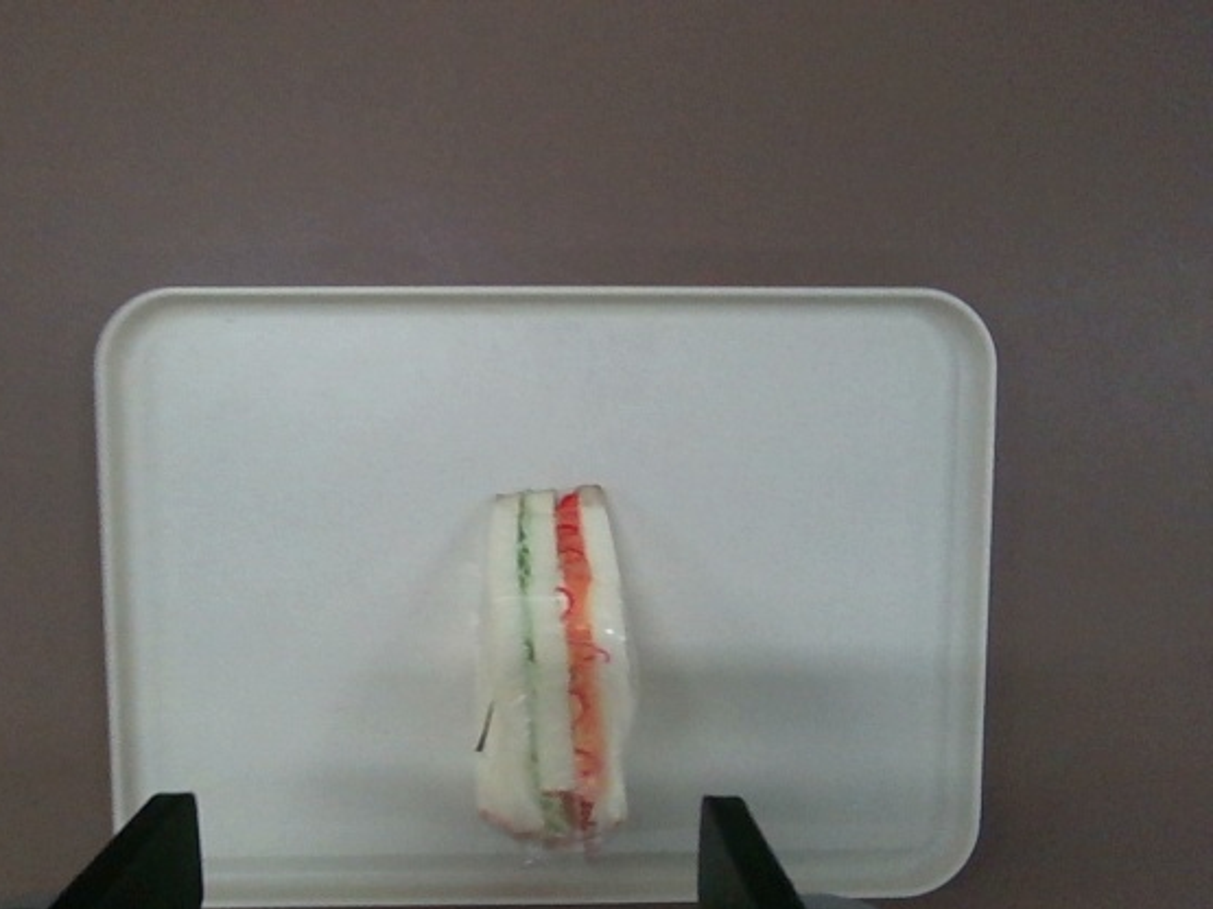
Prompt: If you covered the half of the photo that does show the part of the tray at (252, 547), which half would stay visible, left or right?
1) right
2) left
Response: 1

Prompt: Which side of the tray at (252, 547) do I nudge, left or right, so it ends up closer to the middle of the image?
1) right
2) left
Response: 2

